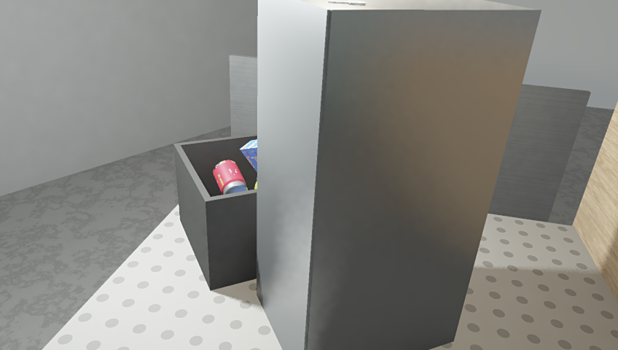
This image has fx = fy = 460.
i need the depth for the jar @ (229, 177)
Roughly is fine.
108 centimeters

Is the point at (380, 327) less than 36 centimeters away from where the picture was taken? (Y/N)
N

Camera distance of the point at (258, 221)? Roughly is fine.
89 centimeters

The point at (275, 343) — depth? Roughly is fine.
87 centimeters

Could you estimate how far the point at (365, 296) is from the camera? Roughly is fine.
74 centimeters

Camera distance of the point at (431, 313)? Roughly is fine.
83 centimeters

